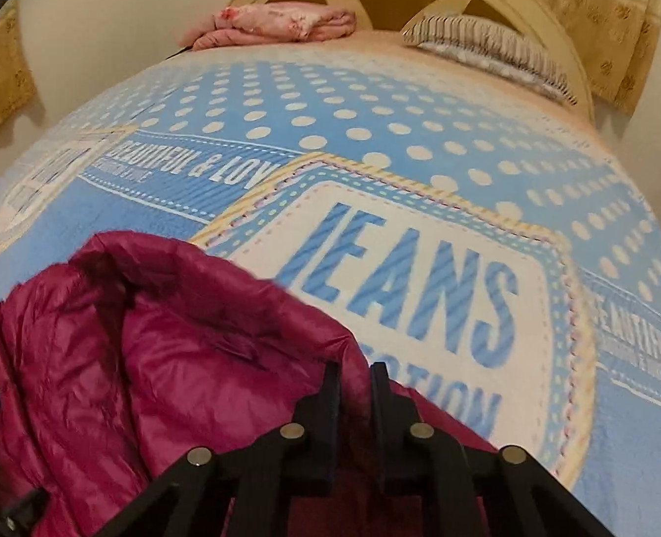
Check whether the camera can see a blue dotted blanket.
Answer: Yes.
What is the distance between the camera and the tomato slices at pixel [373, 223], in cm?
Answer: Not found.
Are the camera and the spot at pixel [179, 74] less than 110 centimetres apart?
Answer: Yes.
